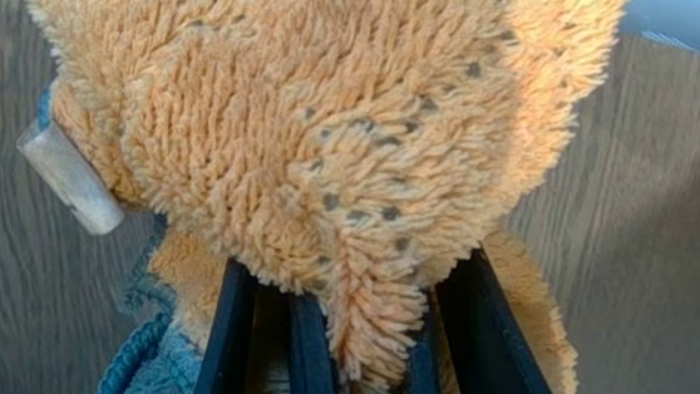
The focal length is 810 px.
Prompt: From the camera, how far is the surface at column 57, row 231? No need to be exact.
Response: 43 centimetres

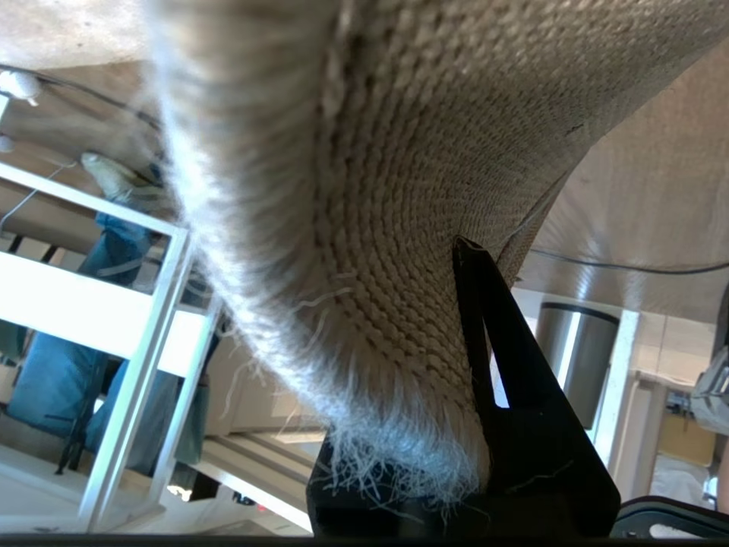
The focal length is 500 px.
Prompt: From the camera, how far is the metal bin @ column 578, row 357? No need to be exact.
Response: 136 centimetres

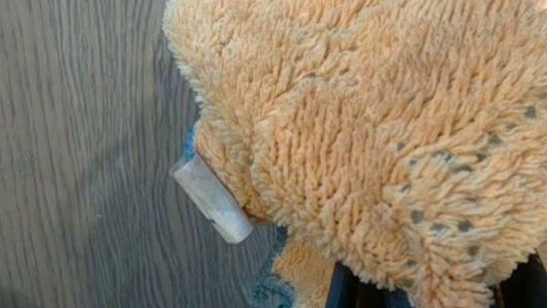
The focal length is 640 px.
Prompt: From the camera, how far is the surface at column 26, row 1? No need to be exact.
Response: 43 centimetres

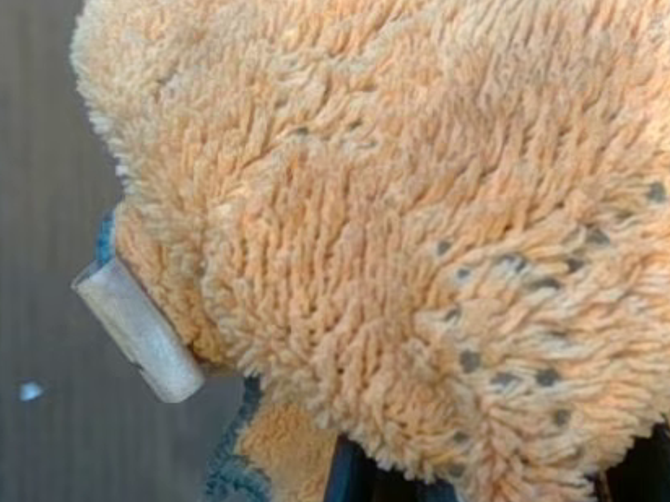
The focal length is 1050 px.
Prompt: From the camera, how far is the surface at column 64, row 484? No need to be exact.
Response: 47 centimetres

